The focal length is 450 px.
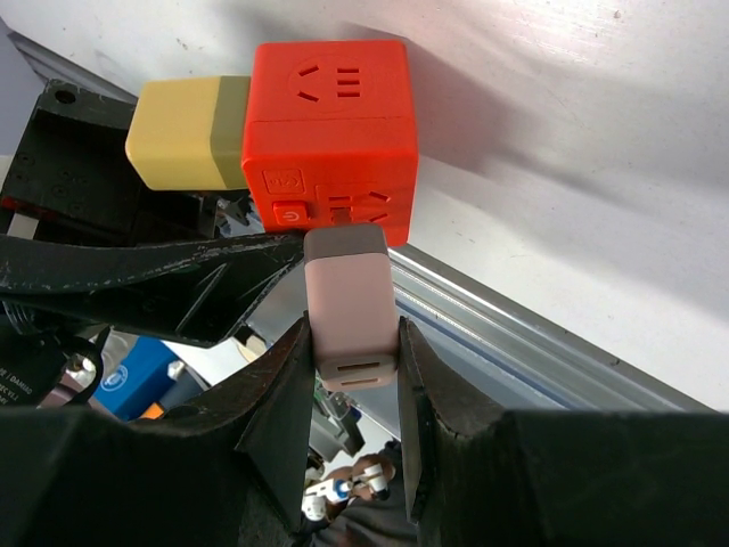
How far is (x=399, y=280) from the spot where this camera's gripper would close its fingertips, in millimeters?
179

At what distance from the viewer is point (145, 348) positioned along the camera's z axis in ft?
8.183

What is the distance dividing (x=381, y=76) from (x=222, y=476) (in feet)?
0.465

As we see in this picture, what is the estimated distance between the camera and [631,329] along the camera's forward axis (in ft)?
0.682

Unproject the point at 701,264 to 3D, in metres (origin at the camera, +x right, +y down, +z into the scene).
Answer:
(0.119, -0.002, 0.160)

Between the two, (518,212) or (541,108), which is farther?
(518,212)

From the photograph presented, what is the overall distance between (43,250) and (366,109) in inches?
5.26

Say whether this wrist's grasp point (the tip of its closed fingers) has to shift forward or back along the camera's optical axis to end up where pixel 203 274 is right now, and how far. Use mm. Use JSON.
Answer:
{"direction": "forward", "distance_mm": 41}

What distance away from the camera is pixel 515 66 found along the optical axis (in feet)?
0.498

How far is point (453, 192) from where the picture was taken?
220mm

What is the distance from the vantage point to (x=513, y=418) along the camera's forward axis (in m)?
0.033

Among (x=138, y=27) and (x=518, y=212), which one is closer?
(x=518, y=212)

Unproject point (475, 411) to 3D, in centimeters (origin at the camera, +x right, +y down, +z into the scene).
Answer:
(1.7, 2.3, 7.4)

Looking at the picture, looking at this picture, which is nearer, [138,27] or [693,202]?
[693,202]

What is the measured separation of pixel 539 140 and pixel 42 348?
259 millimetres

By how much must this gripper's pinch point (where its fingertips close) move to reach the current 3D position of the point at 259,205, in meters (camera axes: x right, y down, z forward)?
(-0.037, -0.043, 0.016)

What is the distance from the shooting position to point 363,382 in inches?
5.86

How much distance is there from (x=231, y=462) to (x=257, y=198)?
11.9 cm

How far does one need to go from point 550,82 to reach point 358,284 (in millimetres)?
93

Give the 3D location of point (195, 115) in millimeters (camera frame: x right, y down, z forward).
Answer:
(-67, -58, 166)

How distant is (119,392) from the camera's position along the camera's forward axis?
2.439 metres

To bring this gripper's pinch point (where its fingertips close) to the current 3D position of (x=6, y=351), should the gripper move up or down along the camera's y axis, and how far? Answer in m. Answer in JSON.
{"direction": "down", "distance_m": 0.021}

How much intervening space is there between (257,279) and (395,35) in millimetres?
116

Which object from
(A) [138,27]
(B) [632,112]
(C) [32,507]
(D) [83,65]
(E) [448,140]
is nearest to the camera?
(C) [32,507]

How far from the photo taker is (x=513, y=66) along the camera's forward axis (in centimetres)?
15.2

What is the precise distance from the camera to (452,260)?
10.43 inches

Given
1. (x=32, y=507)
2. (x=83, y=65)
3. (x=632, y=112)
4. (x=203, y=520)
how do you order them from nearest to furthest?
(x=32, y=507)
(x=203, y=520)
(x=632, y=112)
(x=83, y=65)
